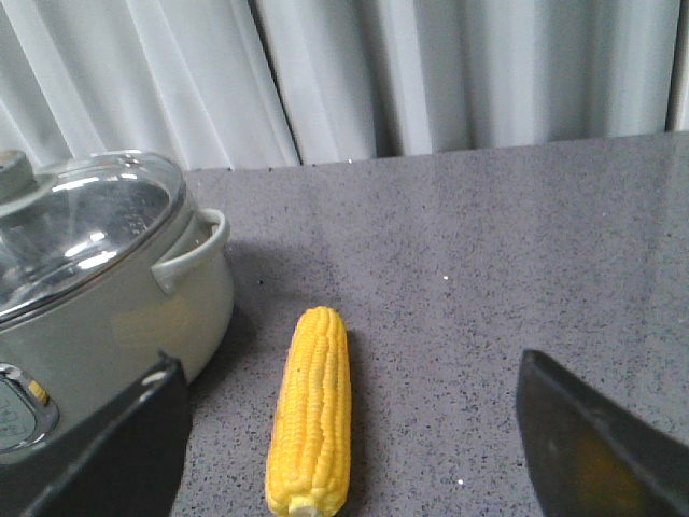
Input: alignment move for the corn seen at (307, 465)?
Output: left: 2.2 centimeters, down: 14.4 centimeters
Input: From the tips of the fingers, how far is it to the pot seen at (115, 279)?
Output: 26.2 centimeters
Input: I need the approach-axis distance from the fingertips to the corn seen at (307, 465).
Output: 13.2 centimeters
